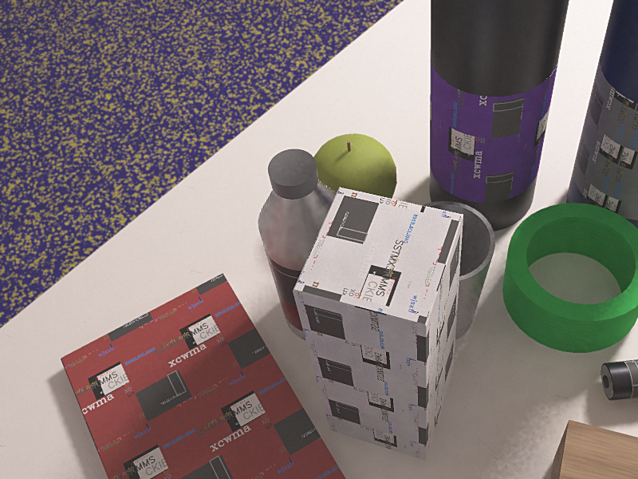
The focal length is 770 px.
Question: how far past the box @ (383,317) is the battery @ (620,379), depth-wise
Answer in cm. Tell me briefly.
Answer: 14.0 cm.

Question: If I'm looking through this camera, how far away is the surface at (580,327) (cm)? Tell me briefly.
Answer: 53.9 cm, roughly.

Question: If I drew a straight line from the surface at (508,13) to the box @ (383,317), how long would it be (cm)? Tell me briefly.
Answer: approx 20.4 cm

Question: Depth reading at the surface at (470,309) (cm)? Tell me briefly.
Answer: Roughly 55.0 cm from the viewpoint.

